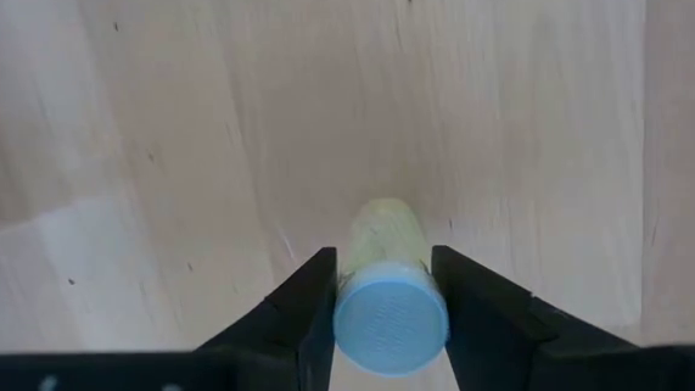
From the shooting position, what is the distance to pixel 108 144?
15.1cm

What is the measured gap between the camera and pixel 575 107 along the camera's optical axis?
0.13 m

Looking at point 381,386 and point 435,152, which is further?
point 381,386

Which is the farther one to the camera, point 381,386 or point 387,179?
point 381,386

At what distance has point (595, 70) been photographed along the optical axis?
0.430 ft

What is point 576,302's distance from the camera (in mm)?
150

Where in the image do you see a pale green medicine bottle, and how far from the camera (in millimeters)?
[385, 238], 113 millimeters

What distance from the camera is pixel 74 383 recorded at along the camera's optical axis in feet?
0.11

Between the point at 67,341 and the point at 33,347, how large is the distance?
0.02 metres

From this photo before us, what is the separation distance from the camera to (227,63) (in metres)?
0.14

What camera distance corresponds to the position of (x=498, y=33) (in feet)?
0.43

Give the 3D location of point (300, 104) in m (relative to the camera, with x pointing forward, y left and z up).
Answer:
(0.142, 0.017, 0.033)

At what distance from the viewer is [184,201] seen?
0.506 ft

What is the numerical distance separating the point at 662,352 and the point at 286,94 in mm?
127

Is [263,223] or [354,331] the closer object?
[354,331]

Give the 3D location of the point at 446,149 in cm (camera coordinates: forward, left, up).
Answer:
(14.1, -3.5, 1.7)

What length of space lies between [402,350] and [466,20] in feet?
0.35

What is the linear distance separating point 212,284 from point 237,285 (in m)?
0.01
